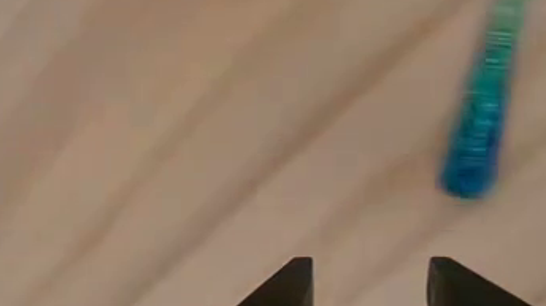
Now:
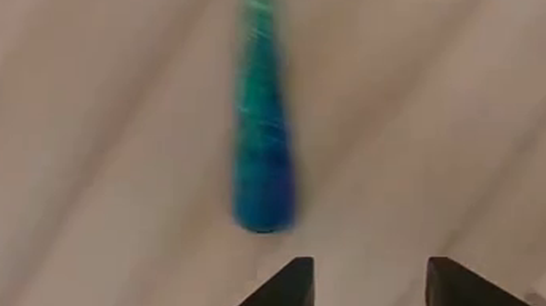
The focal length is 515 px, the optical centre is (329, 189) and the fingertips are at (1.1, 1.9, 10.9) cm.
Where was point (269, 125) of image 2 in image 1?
[489, 109]
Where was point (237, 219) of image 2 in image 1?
[440, 182]
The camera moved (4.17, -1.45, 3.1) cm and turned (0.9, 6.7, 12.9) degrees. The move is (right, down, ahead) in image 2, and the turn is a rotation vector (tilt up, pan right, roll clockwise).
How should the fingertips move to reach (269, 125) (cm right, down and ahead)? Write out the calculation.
Same point in image 1: (489, 109)
Lens distortion: small
Without the rotation = (489, 109) rotated by (-0.9, -6.7, -12.9) degrees = (405, 93)
Parallax in x = 405 - 269 = 136 px
Pixels from centre = 405 - 329 = 76 px
Depth = (focal length * move right - pixels from centre * move ahead) / parallax = (515 * 4.17 - 76 * 3.1) / 136 = (2147.55 - 235.6) / 136 = 1911.95 / 136 = 14.1 cm
Right of the camera = (x - centre x) * depth / focal length = (269 - 329) * 14.1 / 515 = -1.6 cm
Down from the camera = (y - centre y) * depth / focal length = (125 - 189) * 14.1 / 515 = -1.8 cm
From the fingertips = (right, down, depth) - fingertips = (-1.6, -1.8, 14.1) - (1.1, 1.9, 10.9) = (-2.7, -3.7, 3.2) cm
Would the fingertips close on that exact spot? no
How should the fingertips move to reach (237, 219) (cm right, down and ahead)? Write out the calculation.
Same point in image 1: (440, 182)
Lens distortion: small
Without the rotation = (440, 182) rotated by (-0.9, -6.7, -12.9) degrees = (375, 173)
Parallax in x = 375 - 237 = 138 px
Pixels from centre = 375 - 329 = 46 px
Depth = (focal length * move right - pixels from centre * move ahead) / parallax = (515 * 4.17 - 46 * 3.1) / 138 = (2147.55 - 142.6) / 138 = 2004.95 / 138 = 14.5 cm
Right of the camera = (x - centre x) * depth / focal length = (237 - 329) * 14.5 / 515 = -2.6 cm
Down from the camera = (y - centre y) * depth / focal length = (219 - 189) * 14.5 / 515 = 0.8 cm
From the fingertips = (right, down, depth) - fingertips = (-2.6, 0.8, 14.5) - (1.1, 1.9, 10.9) = (-3.7, -1.1, 3.6) cm
Would the fingertips close on that exact spot? no
